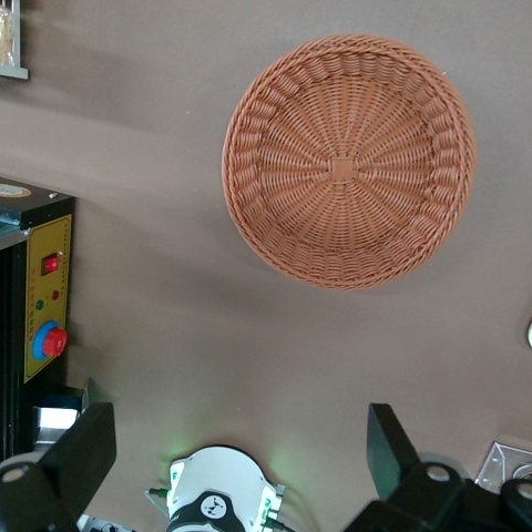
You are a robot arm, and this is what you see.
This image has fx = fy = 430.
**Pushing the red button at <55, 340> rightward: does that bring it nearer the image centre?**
yes

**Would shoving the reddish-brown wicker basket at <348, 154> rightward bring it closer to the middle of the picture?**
no

